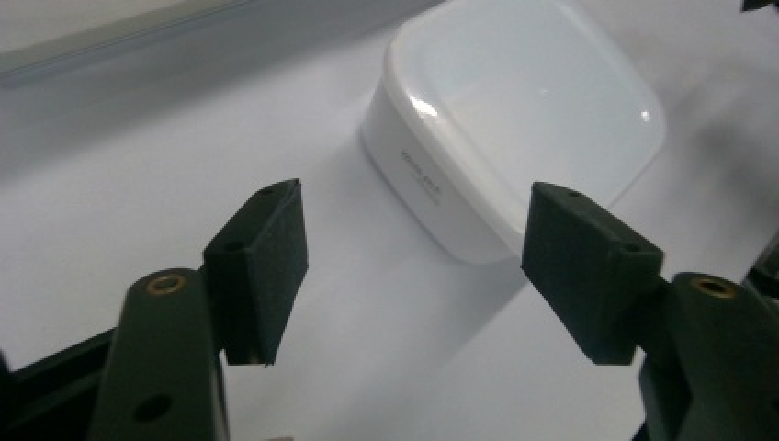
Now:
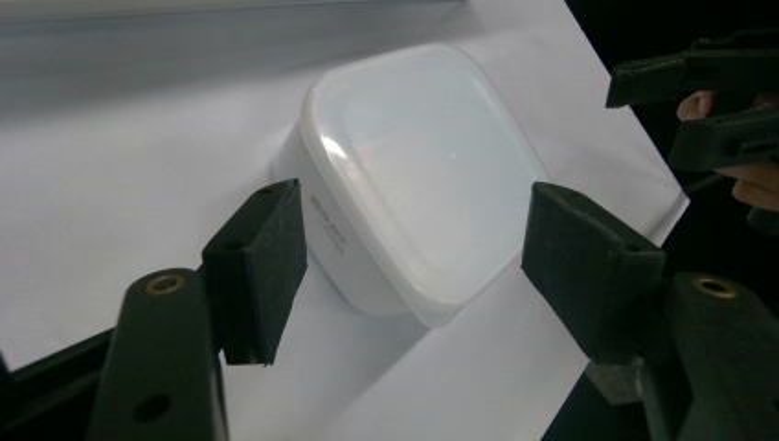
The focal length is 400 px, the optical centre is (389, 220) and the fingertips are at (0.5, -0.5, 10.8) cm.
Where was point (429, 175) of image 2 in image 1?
[522, 117]
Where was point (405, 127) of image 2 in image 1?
[492, 70]
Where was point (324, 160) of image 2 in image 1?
[412, 115]
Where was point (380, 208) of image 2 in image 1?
[474, 156]
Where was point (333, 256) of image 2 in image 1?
[428, 207]
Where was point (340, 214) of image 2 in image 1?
[433, 165]
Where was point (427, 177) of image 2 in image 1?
[520, 119]
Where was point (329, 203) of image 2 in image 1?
[421, 156]
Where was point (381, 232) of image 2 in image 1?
[476, 179]
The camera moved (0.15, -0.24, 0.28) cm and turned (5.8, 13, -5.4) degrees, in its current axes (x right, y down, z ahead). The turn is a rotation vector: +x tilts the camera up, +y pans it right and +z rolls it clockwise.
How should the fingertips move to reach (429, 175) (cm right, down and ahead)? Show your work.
Same point in image 1: (522, 117)
Lens distortion: small
With the camera's turn undone = (522, 117) rotated by (-5.8, -13, 5.4) degrees = (432, 171)
Shift in y = 171 - 175 = -4 px, too small to triangulate
Depth ≈ 17.3 cm
Right of the camera = (x - centre x) × depth / focal length = (429 - 389) × 17.3 / 400 = 1.7 cm
Down from the camera = (y - centre y) × depth / focal length = (175 - 220) × 17.3 / 400 = -1.9 cm
Offset = (right, down, depth) - fingertips = (1.7, -1.9, 17.3) - (0.5, -0.5, 10.8) = (1.2, -1.4, 6.5) cm
Between the fingers? no
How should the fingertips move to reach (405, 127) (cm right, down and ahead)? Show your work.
Same point in image 1: (492, 70)
Lens distortion: small
With the camera's turn undone = (492, 70) rotated by (-5.8, -13, 5.4) degrees = (408, 124)
Shift in x = 408 - 405 = 3 px, too small to triangulate
Depth ≈ 17.4 cm
Right of the camera = (x - centre x) × depth / focal length = (405 - 389) × 17.4 / 400 = 0.7 cm
Down from the camera = (y - centre y) × depth / focal length = (127 - 220) × 17.4 / 400 = -4.0 cm
Offset = (right, down, depth) - fingertips = (0.7, -4.0, 17.4) - (0.5, -0.5, 10.8) = (0.2, -3.5, 6.6) cm
Between the fingers? no
